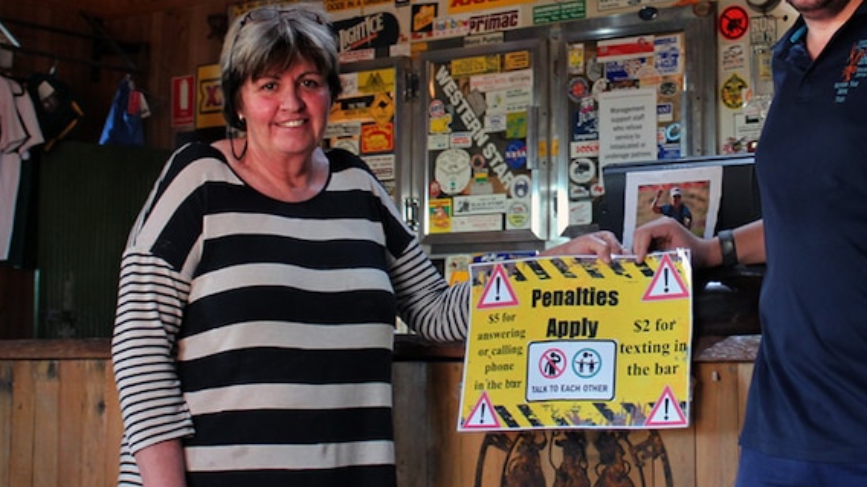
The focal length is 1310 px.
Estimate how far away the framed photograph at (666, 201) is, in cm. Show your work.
Opposite edges: (624, 205), (720, 205)
Actual size ≈ 18.4 cm
Apparent size = 720 - 624 = 96 px
Distance = focal length * actual size / apparent size = 1310 * 18.4 / 96 = 251.1 cm
